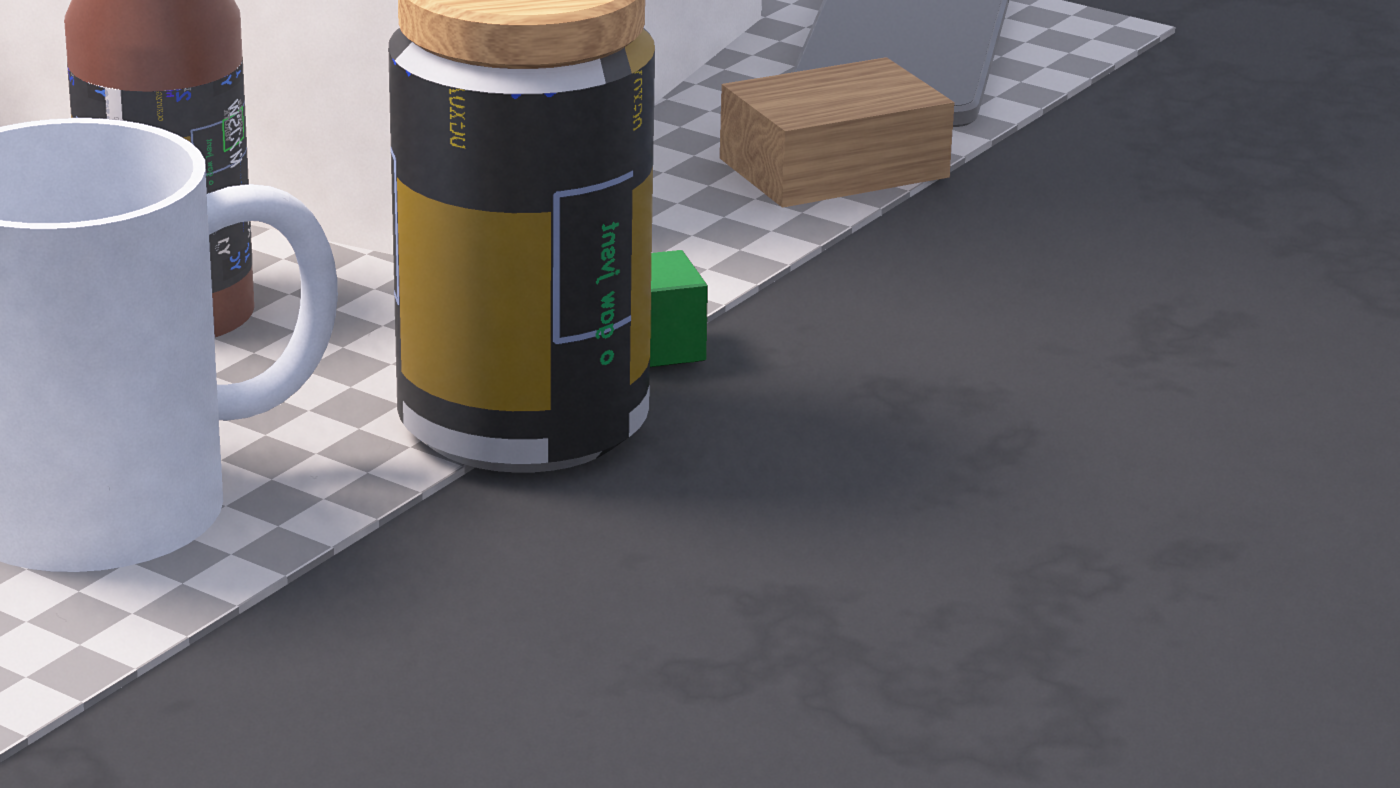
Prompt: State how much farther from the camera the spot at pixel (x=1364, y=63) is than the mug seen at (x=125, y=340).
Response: 38.9cm

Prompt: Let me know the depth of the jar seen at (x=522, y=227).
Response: 82.5cm

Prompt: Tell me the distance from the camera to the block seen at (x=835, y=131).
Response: 103.2cm

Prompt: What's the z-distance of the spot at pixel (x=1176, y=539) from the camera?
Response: 84.5cm

